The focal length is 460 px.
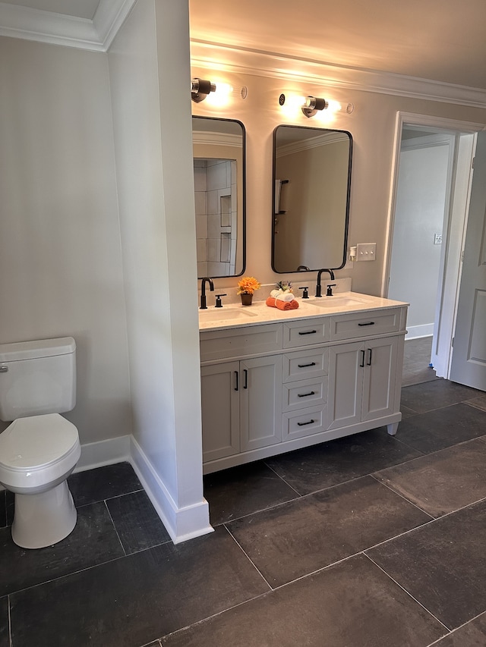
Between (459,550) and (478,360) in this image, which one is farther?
(478,360)

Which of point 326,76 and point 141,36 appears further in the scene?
point 326,76

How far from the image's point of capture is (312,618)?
1634 mm

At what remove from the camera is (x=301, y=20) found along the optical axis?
2.20 meters

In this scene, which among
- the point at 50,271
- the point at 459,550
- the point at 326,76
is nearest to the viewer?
the point at 459,550

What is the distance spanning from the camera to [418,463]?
8.77 feet

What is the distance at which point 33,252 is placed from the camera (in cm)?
228

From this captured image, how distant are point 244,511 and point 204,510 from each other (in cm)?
25

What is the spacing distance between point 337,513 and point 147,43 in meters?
2.18

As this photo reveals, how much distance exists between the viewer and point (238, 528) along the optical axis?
2.10 metres

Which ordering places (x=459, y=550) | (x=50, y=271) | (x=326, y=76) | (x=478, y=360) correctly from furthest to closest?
(x=478, y=360) > (x=326, y=76) > (x=50, y=271) > (x=459, y=550)

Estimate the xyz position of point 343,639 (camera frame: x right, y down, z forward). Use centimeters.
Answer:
(34, 108, 156)

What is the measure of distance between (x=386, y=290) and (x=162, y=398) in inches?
84.7

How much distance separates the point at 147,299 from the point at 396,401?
5.87 feet

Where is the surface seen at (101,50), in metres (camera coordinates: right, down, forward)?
(-0.69, -1.34, 2.24)

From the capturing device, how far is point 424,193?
4.98m

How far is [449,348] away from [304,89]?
2.48 meters

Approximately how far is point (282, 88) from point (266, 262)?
1.06 metres

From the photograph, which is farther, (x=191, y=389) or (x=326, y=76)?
(x=326, y=76)

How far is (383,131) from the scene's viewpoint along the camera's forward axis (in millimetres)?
3193

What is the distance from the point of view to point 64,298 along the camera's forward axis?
2.39 meters

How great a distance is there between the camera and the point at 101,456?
8.65 ft

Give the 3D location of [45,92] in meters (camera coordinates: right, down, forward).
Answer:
(-0.94, -1.10, 2.18)
